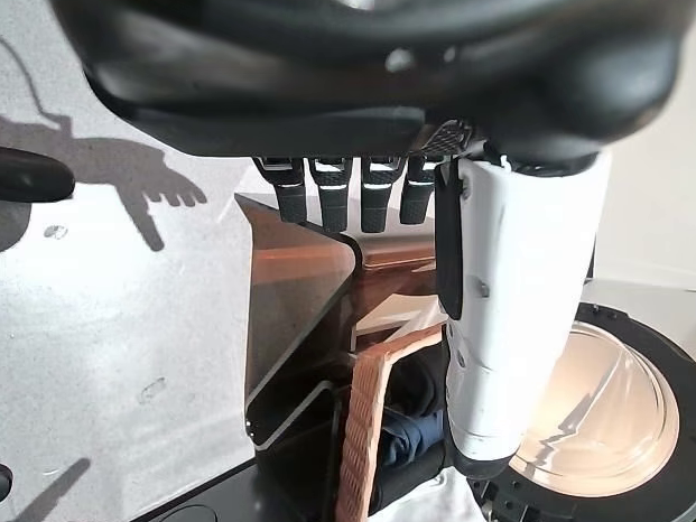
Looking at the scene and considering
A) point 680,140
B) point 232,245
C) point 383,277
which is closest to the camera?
point 383,277

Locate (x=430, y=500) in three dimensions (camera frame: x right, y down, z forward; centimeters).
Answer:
(8.9, 25.5, 39.0)

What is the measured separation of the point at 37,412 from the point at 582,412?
2.269 ft

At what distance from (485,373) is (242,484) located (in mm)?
596

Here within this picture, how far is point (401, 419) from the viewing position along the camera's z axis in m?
0.369

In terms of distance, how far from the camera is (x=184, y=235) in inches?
20.55

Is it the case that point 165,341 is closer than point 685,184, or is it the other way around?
point 165,341

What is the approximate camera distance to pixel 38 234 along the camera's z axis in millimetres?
440

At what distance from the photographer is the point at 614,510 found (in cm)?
40.5

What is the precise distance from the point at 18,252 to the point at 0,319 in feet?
0.266

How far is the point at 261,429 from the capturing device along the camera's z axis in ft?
1.872

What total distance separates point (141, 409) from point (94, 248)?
23.0 centimetres

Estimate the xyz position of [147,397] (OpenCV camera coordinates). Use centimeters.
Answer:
(-27.9, 18.9, 51.8)

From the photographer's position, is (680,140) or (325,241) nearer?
(325,241)

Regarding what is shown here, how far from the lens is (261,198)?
1.822ft

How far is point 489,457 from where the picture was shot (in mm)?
90

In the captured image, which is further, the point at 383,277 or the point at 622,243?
the point at 622,243

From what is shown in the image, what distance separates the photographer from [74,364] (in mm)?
473

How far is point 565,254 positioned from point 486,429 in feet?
0.154

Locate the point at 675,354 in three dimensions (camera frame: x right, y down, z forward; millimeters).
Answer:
(433, 124, 470)

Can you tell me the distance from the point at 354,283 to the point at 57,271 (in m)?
0.369

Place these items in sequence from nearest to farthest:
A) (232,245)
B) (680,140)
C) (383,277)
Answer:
1. (383,277)
2. (232,245)
3. (680,140)

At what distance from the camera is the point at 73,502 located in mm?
476
